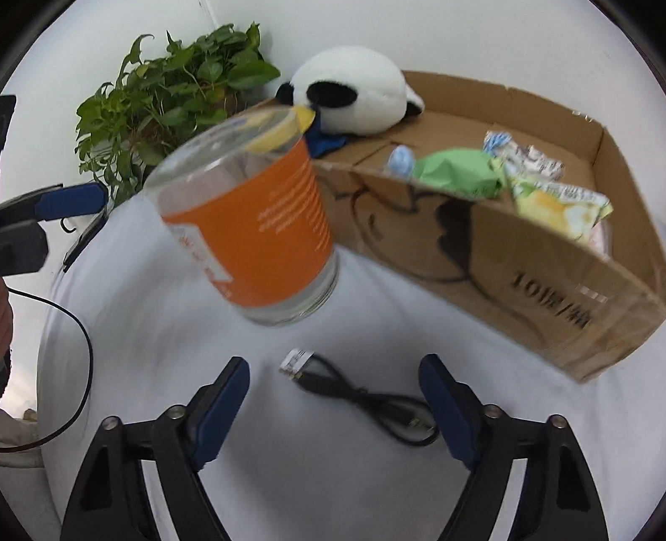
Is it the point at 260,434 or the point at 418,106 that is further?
the point at 418,106

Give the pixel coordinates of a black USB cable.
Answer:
[362, 396]

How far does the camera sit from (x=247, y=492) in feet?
0.26

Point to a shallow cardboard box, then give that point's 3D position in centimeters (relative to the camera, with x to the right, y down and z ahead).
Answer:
(500, 266), at (6.0, -0.3, 7.9)

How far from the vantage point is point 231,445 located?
9.6 cm

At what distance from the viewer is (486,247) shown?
7.9 centimetres

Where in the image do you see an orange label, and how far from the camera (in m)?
[257, 224], 0.099 m

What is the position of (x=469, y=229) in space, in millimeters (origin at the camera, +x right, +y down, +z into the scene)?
(47, -15, 80)

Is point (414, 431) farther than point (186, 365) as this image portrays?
No

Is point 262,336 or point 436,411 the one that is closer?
point 436,411

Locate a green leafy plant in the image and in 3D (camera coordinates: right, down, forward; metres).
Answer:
[164, 98], at (-0.385, -0.409, 0.403)

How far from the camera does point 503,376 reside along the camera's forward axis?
92 millimetres

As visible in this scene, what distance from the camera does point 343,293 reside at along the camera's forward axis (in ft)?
0.47

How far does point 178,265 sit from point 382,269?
0.17m

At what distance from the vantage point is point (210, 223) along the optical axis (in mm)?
89

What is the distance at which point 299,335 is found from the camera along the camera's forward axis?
131 millimetres

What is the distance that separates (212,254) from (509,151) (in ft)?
0.75

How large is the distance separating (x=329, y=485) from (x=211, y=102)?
0.68 metres

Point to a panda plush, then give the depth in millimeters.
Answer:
[353,89], 219 millimeters

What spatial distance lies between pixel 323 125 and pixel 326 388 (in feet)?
0.88

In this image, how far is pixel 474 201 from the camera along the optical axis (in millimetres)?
70

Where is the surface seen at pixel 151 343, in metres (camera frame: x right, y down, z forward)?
(-0.130, 0.050, 0.146)
